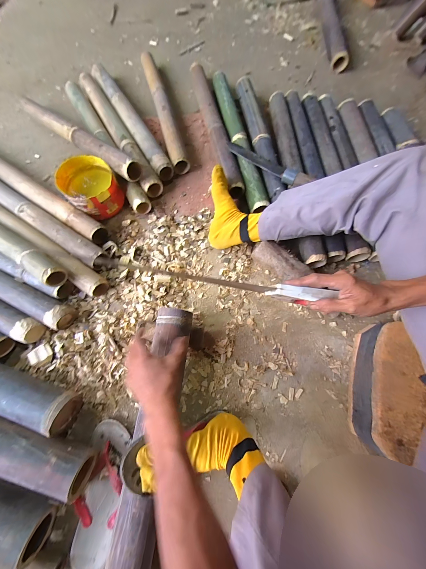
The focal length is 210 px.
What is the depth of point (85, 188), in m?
0.574
